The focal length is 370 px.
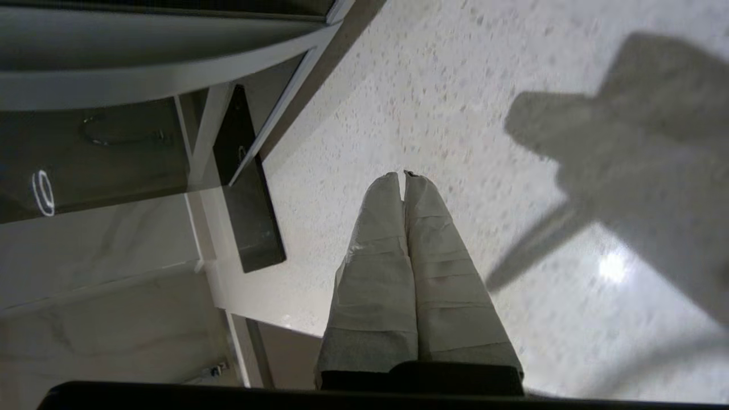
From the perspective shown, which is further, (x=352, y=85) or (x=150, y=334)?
(x=150, y=334)

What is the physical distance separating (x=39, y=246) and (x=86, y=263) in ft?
0.381

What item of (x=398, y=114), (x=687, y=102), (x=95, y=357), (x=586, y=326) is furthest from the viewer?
(x=95, y=357)

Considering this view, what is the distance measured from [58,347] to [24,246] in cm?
53.0

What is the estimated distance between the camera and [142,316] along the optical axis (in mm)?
1385

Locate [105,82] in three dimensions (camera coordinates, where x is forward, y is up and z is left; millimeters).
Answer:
(151, 52, 109)

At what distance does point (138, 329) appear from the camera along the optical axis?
138.1 centimetres

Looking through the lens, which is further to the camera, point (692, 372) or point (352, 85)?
point (352, 85)

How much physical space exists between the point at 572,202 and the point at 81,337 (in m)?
1.677

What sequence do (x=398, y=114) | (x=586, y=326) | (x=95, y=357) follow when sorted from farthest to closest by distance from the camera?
(x=95, y=357) → (x=398, y=114) → (x=586, y=326)

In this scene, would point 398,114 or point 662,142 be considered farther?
point 398,114

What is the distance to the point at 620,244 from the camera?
12.8cm

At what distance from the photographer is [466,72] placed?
6.57 inches

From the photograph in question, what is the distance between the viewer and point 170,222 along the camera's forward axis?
114.1cm

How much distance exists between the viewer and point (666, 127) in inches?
4.30

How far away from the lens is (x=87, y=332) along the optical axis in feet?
4.306

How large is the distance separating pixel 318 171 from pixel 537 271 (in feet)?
0.688

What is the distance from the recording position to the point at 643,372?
131mm

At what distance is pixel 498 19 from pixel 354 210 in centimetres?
17.1

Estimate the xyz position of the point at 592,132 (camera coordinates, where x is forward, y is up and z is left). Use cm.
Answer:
(12.7, 2.6, -8.0)

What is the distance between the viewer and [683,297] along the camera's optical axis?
0.116 meters

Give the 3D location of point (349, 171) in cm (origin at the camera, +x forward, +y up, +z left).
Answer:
(27.6, 2.7, 1.2)

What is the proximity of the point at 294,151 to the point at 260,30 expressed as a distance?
7.50 inches
